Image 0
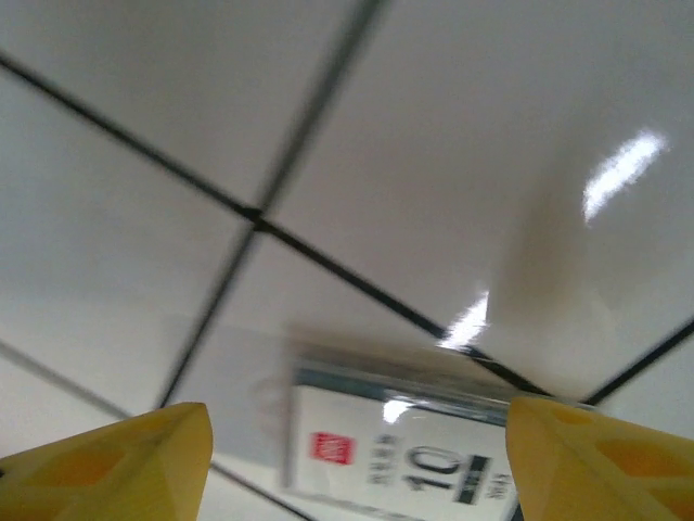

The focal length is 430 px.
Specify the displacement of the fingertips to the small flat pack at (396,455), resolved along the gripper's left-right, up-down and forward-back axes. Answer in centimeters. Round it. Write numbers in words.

right one centimetre, then down three centimetres, then forward two centimetres

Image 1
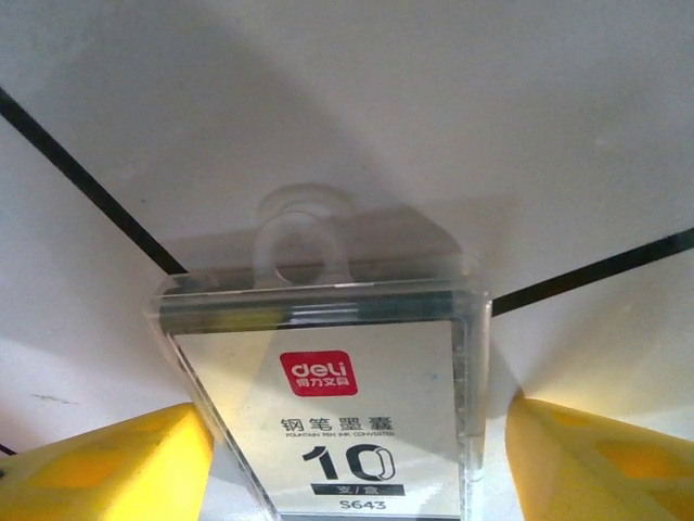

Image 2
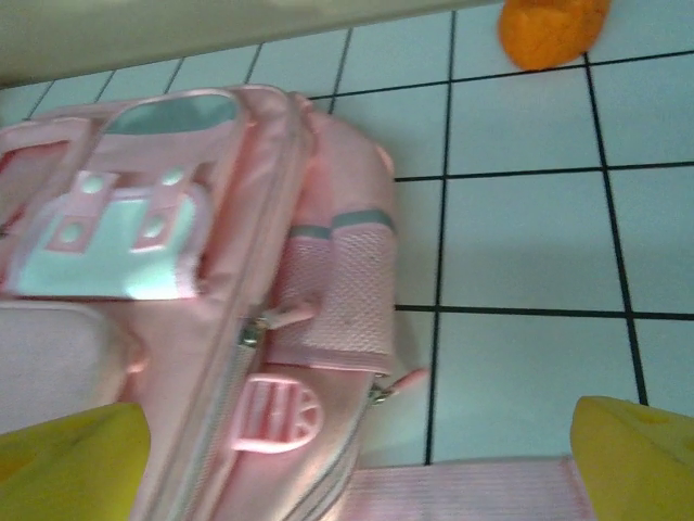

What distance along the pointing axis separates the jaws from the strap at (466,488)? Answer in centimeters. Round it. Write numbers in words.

seven centimetres

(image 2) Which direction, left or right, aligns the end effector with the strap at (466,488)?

right

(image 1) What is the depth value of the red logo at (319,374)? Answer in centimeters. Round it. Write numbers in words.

seven centimetres

